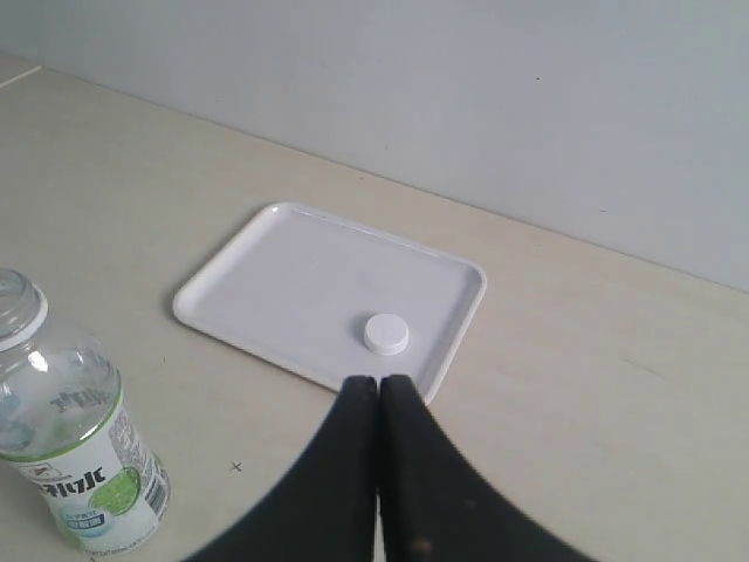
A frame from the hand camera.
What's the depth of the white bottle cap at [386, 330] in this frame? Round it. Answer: About 53 centimeters.
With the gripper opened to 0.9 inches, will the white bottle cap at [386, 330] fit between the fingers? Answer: no
